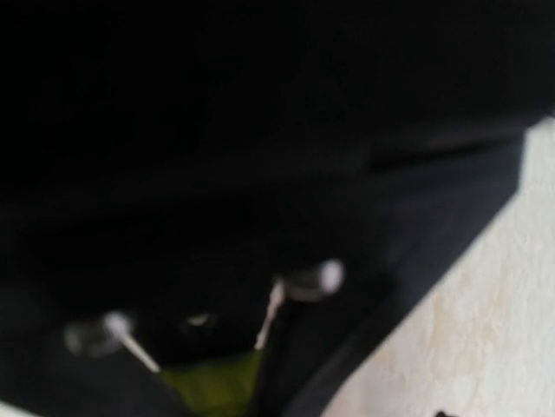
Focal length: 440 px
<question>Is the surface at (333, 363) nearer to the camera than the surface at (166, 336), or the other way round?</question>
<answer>Looking at the surface at (166, 336) and the surface at (333, 363), what sits nearer the lens is the surface at (333, 363).</answer>
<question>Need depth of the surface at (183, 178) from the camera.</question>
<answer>The z-distance from the camera to the surface at (183, 178) is 1.2 inches.</answer>
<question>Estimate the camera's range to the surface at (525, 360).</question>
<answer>Looking through the camera, the surface at (525, 360) is about 12.3 inches away.</answer>
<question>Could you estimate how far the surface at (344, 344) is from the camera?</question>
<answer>The surface at (344, 344) lies at roughly 2.3 inches from the camera.</answer>
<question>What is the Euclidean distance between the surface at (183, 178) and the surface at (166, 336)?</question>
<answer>The surface at (183, 178) and the surface at (166, 336) sit about 2.6 inches from each other.</answer>
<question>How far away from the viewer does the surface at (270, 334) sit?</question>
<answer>Looking through the camera, the surface at (270, 334) is about 2.7 inches away.</answer>
